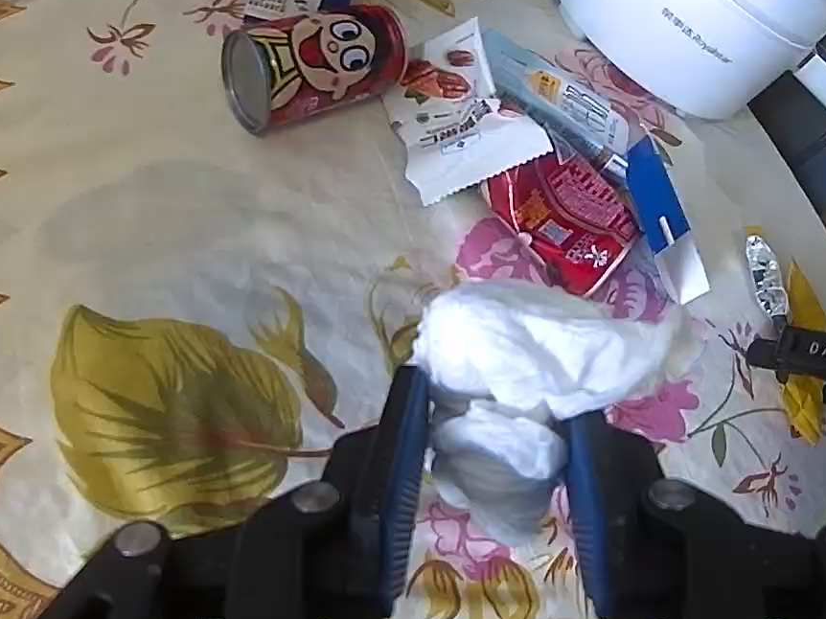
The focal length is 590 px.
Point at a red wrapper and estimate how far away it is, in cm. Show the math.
Position in the image: (565, 209)
Edges: (523, 164), (611, 270)
Span in the image = √((611 - 523)² + (270 - 164)²) = 138 px
Real span ≈ 6.8 cm
Distance = focal length × real span / span in the image = 590 × 6.8 / 138 = 29.1 cm
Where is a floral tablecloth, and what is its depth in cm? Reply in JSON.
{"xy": [36, 209], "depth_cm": 19.9}
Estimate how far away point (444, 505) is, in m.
0.227
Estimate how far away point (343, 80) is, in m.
0.270
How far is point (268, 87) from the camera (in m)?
0.242
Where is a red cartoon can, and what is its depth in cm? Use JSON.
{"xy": [316, 66], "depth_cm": 25.6}
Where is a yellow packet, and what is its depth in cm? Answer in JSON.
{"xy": [804, 401], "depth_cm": 35.9}
